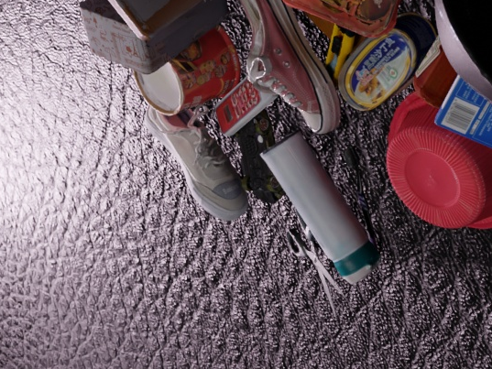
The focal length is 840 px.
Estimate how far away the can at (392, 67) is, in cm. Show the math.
Edges: (342, 95), (433, 28)
Actual span parallel to the image plane ≈ 13.7 cm
Apparent span = sqrt((433 - 342)^2 + (95 - 28)^2) = 113 px
Depth = focal length * actual span / apparent span = 840 * 13.7 / 113 = 101.8 cm
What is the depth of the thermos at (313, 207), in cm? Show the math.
Edges: (279, 142), (366, 275)
Actual span parallel to the image plane ≈ 22.4 cm
Apparent span = sqrt((366 - 279)^2 + (275 - 142)^2) = 159 px
Depth = focal length * actual span / apparent span = 840 * 22.4 / 159 = 118.3 cm
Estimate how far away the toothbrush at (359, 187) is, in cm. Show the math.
Edges: (348, 144), (375, 245)
Actual span parallel to the image plane ≈ 14.6 cm
Apparent span = sqrt((375 - 348)^2 + (245 - 144)^2) = 105 px
Depth = focal length * actual span / apparent span = 840 * 14.6 / 105 = 116.8 cm
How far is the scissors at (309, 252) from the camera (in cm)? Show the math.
Edges: (286, 233), (336, 307)
Actual span parallel to the image plane ≈ 13.2 cm
Apparent span = sqrt((336 - 286)^2 + (307 - 233)^2) = 89 px
Depth = focal length * actual span / apparent span = 840 * 13.2 / 89 = 124.6 cm
